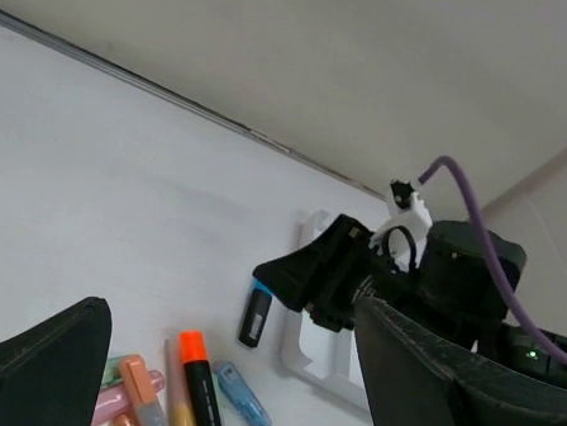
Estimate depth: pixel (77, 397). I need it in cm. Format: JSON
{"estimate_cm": 11.4}
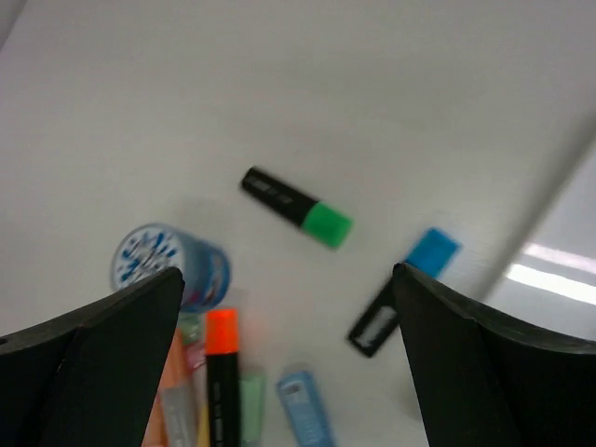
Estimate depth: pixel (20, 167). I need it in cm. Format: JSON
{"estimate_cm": 41.7}
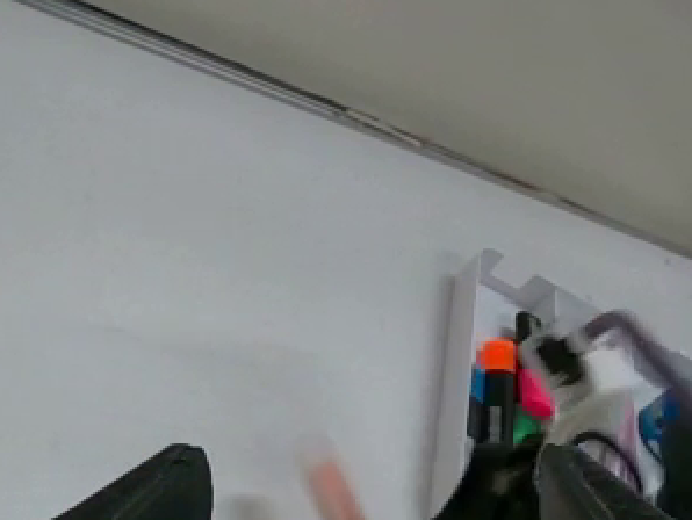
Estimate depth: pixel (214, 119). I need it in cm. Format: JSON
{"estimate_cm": 71.6}
